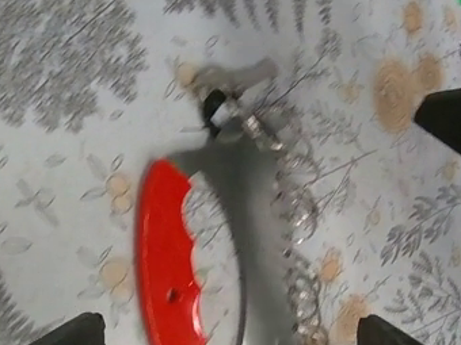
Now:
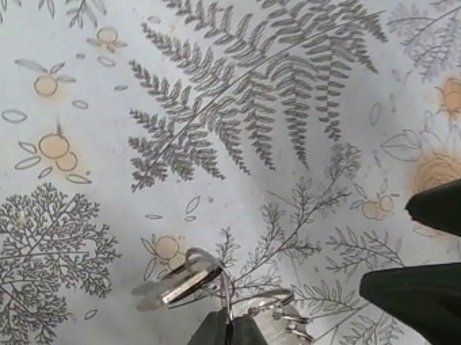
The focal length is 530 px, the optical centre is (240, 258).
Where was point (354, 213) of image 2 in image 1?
[331, 91]
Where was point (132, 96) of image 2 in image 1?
out of view
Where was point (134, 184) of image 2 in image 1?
[166, 6]
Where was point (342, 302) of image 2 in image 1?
[314, 164]
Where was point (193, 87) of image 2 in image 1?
out of view
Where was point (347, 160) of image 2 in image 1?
[332, 44]
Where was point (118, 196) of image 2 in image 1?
[152, 12]
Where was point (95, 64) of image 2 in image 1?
out of view
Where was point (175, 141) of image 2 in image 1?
out of view
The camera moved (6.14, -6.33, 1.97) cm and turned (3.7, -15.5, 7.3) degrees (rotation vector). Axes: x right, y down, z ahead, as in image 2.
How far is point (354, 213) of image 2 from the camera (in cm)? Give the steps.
Same point in image 1: (331, 91)
Lens distortion: small
Without the rotation = (331, 91) rotated by (-3.7, 15.5, -7.3) degrees = (464, 96)
Parallax in y = 96 − 213 = -117 px
Pixels from centre = 96 − 258 = -162 px
Depth = (focal length × move down − pixels from centre × move ahead) / parallax = (530 × (-6.33) − (-162) × 1.97) / (-117) = (-3354.9 − (-319.14)) / (-117) = -3035.76 / (-117) = 25.9 cm
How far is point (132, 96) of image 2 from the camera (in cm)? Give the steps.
Same point in image 1: out of view, so can't triangulate
Depth ≈ 21.8 cm
